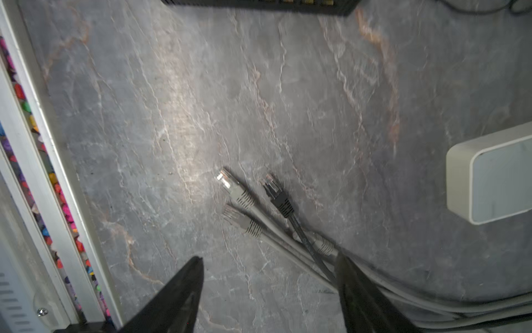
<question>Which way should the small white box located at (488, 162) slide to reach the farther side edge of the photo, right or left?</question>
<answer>left</answer>
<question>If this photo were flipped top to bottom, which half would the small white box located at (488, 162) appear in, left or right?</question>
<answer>right</answer>
